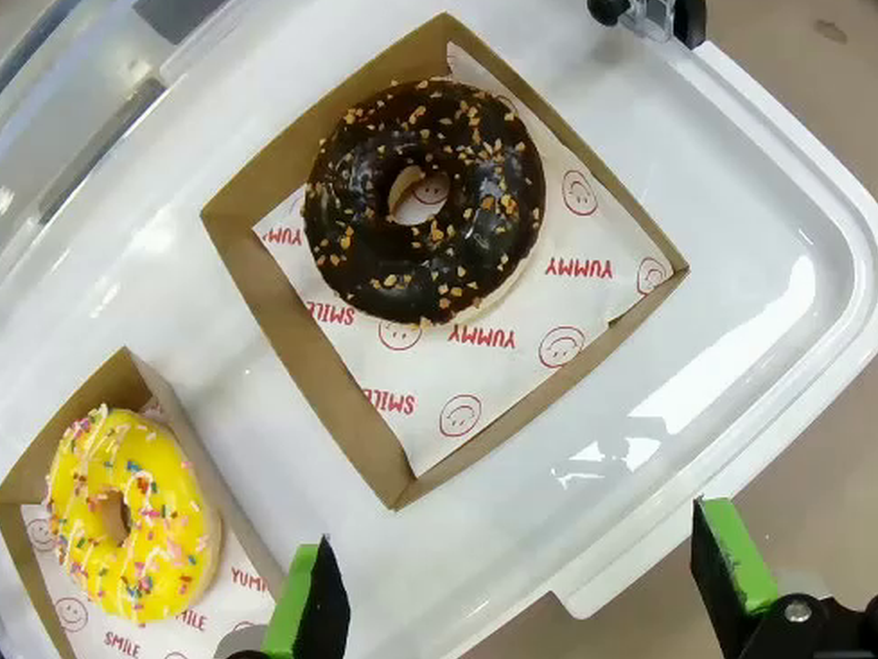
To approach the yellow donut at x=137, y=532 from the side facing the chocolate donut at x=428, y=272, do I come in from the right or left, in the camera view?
right

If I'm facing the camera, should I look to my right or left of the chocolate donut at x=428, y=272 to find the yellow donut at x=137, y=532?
right

